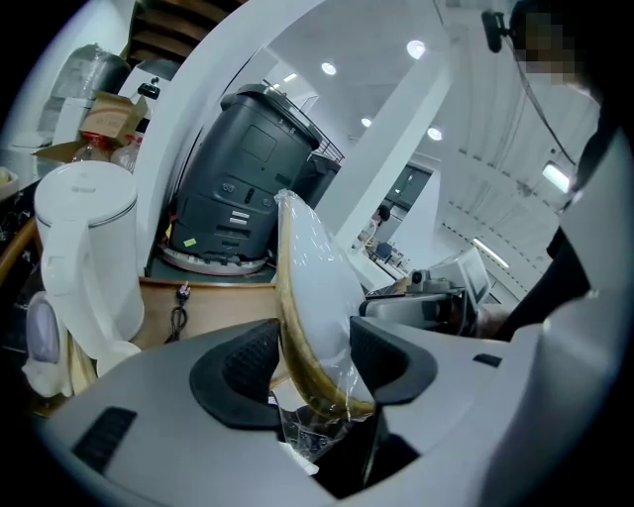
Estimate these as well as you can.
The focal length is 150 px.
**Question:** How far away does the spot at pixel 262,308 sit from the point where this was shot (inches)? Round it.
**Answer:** I'd say 16in.

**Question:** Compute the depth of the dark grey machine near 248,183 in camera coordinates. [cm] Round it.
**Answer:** The camera is 67cm from the dark grey machine near 248,183.

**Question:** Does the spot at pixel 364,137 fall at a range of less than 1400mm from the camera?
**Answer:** Yes.

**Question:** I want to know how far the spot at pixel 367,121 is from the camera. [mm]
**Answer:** Estimated at 4476mm.

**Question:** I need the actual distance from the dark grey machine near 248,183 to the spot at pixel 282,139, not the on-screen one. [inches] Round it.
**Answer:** The distance is about 11in.

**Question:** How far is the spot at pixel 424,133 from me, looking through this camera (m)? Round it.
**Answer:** About 0.67m from the camera.

